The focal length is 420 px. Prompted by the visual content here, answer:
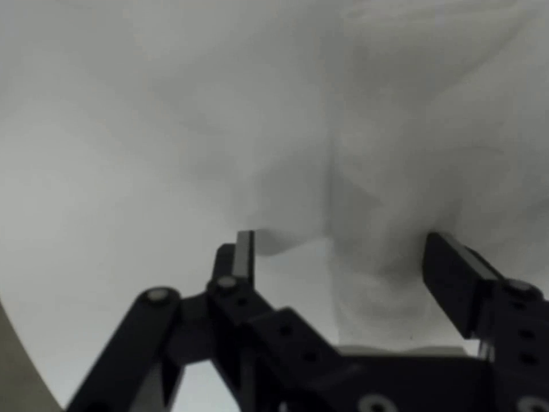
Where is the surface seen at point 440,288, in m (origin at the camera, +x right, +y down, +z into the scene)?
(0.061, 0.030, 0.157)

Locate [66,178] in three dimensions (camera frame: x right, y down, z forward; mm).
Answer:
(-84, -11, 167)

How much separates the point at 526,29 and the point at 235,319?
129 mm

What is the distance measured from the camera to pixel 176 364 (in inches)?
4.43

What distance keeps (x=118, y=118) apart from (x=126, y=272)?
0.240 ft

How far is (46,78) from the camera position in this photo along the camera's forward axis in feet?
0.48

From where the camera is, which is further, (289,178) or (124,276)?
(124,276)

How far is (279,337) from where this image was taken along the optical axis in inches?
3.62

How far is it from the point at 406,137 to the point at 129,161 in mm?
106

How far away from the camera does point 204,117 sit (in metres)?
0.15

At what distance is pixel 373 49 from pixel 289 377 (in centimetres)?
10.9

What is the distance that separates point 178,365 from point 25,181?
0.11 meters

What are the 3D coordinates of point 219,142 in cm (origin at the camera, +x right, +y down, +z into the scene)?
(-2.1, -2.4, 15.9)

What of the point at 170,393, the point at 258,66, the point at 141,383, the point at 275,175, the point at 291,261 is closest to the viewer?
the point at 141,383

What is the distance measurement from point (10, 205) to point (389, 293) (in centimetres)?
17.0

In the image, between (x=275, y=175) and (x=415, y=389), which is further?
(x=275, y=175)

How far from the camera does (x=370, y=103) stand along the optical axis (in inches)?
5.93

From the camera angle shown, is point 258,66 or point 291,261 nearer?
point 258,66

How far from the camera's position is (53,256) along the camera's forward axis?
0.19 metres

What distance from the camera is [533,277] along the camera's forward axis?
186 mm

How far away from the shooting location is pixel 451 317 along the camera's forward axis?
148 mm

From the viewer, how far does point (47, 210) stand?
175 millimetres

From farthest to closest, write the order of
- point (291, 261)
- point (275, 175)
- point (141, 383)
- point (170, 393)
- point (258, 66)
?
point (291, 261), point (275, 175), point (258, 66), point (170, 393), point (141, 383)
